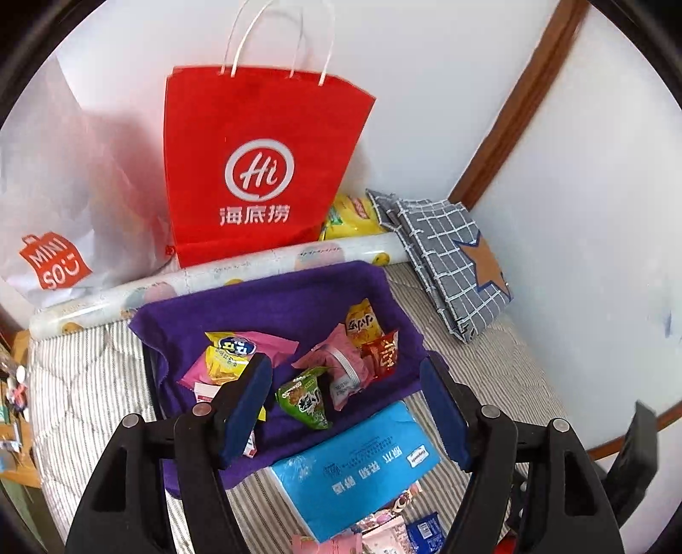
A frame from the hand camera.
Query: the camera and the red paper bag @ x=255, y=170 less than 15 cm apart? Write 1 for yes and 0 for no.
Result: 0
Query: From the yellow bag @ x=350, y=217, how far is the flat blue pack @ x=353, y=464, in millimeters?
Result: approximately 389 mm
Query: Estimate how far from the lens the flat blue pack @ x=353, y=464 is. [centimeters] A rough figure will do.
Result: approximately 20 cm
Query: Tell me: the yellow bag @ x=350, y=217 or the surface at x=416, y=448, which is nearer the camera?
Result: the surface at x=416, y=448
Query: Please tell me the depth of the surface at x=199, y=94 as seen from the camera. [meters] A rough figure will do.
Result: approximately 0.16 m
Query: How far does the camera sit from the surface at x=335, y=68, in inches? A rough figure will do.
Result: approximately 11 in
